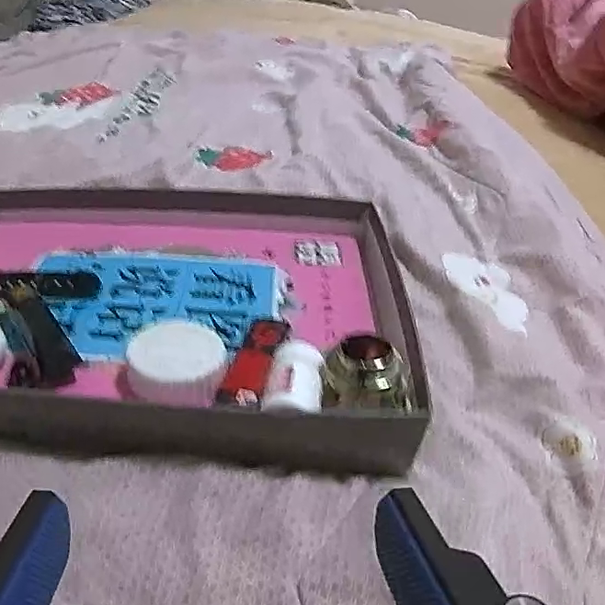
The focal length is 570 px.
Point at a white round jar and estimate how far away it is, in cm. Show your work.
Location: (173, 363)
Edges: (124, 354), (225, 371)
Size in the image = √((225 − 124)² + (371 − 354)²) = 102 px
Physical size ≈ 5.0 cm
Distance = focal length × physical size / size in the image = 570 × 5.0 / 102 = 27.9 cm
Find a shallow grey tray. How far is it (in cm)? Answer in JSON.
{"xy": [141, 428], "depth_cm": 23.7}
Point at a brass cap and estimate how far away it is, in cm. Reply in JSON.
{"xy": [366, 377], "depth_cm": 24.1}
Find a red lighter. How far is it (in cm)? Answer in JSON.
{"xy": [256, 368], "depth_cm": 27.4}
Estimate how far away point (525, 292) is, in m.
0.37
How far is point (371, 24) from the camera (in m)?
1.24
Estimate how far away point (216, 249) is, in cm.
39.4
